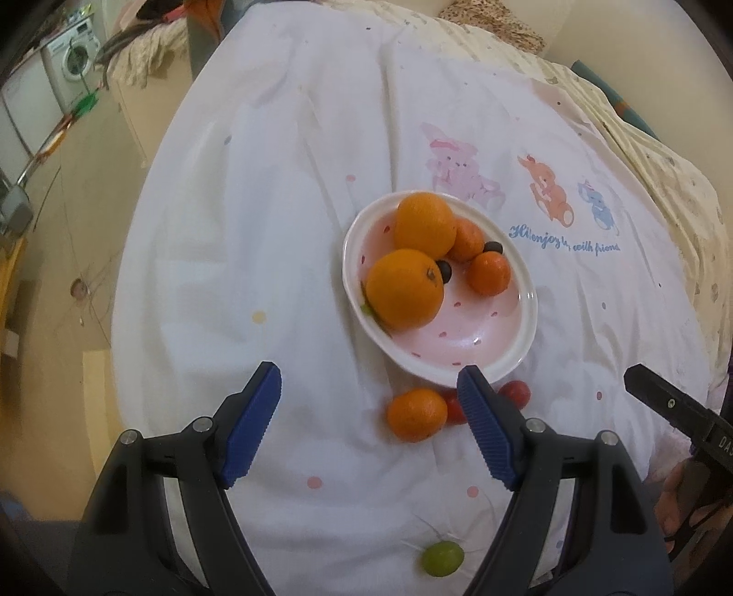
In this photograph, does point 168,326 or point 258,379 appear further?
point 168,326

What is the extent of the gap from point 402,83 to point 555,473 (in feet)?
1.66

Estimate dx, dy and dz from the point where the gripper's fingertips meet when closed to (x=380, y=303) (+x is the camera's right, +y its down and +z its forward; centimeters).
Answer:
(0.9, -2.9, 7.3)

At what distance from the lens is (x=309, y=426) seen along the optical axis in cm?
17.6

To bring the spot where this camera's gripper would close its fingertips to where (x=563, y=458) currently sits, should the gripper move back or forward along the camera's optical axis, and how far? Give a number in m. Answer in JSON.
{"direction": "back", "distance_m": 0.077}

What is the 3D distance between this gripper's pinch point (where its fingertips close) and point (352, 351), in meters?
0.08

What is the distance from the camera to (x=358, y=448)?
0.593ft

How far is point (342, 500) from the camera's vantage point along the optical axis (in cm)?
16.0

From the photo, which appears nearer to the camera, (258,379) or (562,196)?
(258,379)

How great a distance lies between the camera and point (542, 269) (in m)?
0.29

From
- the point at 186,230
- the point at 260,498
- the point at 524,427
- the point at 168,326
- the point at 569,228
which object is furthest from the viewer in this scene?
the point at 569,228

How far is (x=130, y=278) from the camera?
19.4 centimetres

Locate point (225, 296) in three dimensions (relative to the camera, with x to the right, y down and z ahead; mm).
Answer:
(-103, 1, 185)

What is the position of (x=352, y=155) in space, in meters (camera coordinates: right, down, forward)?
(-0.017, -0.155, 0.288)

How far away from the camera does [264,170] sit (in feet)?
0.79

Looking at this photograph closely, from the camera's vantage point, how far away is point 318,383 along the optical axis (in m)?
0.19

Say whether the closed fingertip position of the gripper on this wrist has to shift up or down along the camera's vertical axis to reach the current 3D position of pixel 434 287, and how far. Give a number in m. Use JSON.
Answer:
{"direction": "up", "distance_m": 0.040}

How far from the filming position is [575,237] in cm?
33.7

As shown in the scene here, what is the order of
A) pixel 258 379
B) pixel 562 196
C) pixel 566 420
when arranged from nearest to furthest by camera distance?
1. pixel 258 379
2. pixel 566 420
3. pixel 562 196

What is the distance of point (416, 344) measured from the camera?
0.22 m

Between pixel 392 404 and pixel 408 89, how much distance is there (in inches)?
17.81

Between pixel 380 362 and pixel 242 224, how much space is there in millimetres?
156

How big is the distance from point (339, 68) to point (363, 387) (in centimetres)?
46.3

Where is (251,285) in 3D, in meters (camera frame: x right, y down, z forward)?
(-0.086, -0.006, 0.196)

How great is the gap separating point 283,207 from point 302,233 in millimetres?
33

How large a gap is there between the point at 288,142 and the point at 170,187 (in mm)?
135
